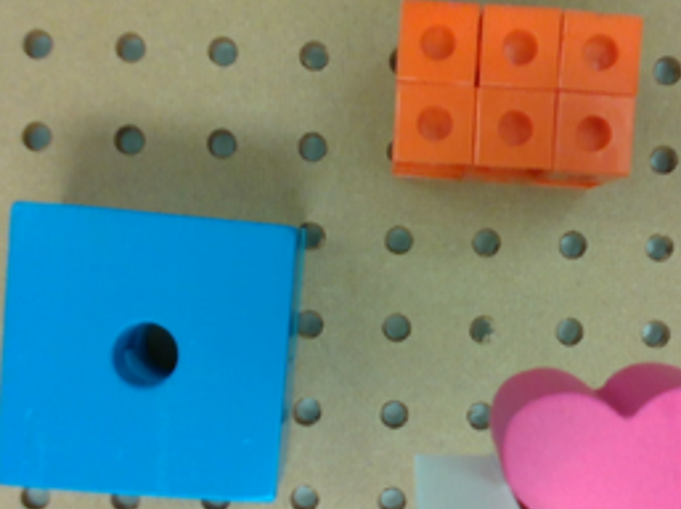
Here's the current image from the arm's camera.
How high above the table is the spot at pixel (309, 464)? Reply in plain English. Relative to the table, the height of the spot at pixel (309, 464) is 0 mm.
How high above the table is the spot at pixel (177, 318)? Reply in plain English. Relative to the table, the height of the spot at pixel (177, 318) is 30 mm.
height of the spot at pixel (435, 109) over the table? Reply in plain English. The spot at pixel (435, 109) is 36 mm above the table.
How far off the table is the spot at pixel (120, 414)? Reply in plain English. The spot at pixel (120, 414) is 29 mm above the table.
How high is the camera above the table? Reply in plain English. The camera is 229 mm above the table.
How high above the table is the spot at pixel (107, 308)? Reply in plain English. The spot at pixel (107, 308) is 29 mm above the table.
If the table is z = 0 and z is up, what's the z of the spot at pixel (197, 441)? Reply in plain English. The spot at pixel (197, 441) is 30 mm above the table.
